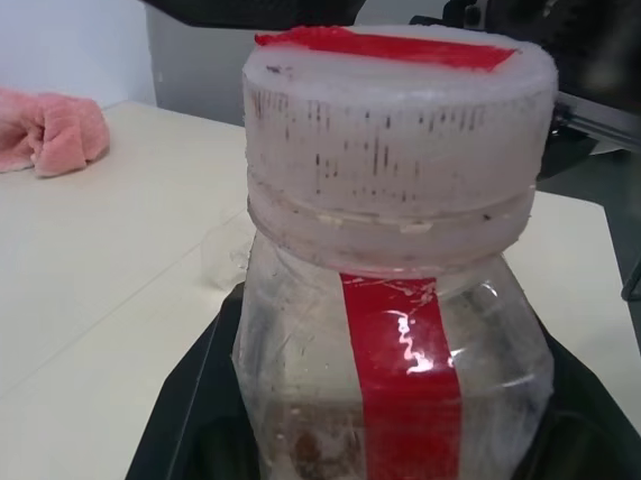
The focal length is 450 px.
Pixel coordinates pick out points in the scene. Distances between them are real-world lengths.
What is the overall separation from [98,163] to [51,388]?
1.258 feet

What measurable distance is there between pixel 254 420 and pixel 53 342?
325 mm

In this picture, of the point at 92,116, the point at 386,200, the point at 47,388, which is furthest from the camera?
the point at 92,116

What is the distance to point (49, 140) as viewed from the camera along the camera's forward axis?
530 millimetres

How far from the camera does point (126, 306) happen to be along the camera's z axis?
35.8 centimetres

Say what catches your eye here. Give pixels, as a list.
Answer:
- wine glass (226, 261)

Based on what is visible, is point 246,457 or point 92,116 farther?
point 92,116

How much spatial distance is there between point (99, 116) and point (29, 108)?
0.079m

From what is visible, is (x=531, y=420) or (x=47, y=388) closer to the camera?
(x=531, y=420)

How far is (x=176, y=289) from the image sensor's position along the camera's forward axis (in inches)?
14.88

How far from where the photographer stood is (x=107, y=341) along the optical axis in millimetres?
326

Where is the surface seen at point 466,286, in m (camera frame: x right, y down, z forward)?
(0.020, 0.006, 0.060)

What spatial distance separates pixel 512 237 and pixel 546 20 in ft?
0.209

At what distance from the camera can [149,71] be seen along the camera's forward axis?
854mm

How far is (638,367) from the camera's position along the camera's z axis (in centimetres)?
32.8

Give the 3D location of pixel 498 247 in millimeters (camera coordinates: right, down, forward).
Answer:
(24, 1, 60)

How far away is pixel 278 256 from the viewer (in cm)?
6.2

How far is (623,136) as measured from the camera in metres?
0.083
